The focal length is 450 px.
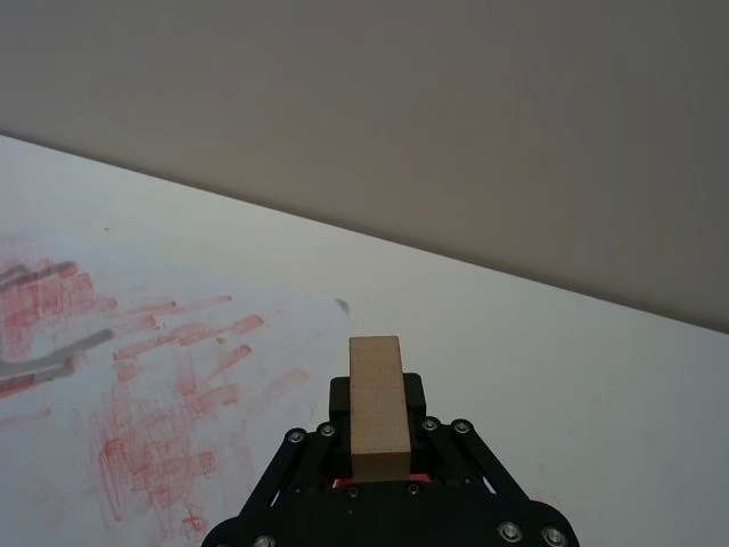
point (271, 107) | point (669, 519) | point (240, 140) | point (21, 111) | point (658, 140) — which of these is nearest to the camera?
point (669, 519)

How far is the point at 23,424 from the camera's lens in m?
0.247

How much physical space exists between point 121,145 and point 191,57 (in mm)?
147

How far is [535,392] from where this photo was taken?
0.301m

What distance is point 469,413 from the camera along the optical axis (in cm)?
28.7

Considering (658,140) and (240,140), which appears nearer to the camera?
(658,140)

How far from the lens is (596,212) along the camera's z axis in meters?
0.327

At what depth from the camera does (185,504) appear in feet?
0.736

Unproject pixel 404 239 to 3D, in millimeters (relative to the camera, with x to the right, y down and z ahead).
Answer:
(39, -31, 407)

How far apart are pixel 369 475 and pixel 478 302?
0.777 feet

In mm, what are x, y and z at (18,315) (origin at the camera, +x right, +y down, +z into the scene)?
(-234, 28, 303)

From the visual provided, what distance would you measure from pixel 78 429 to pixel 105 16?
0.324 meters

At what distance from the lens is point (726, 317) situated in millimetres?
345

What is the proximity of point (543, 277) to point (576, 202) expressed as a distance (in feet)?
0.252

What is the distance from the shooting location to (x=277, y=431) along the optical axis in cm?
25.9

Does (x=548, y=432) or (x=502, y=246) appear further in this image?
(x=502, y=246)

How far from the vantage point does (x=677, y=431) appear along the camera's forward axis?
0.939 ft

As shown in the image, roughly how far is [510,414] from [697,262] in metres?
0.183

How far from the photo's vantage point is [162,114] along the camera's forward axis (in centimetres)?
40.9

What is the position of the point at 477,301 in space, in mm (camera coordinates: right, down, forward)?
(91, 22, 354)

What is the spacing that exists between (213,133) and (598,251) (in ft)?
1.117

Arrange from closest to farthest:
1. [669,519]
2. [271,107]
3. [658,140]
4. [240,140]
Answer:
[669,519], [658,140], [271,107], [240,140]
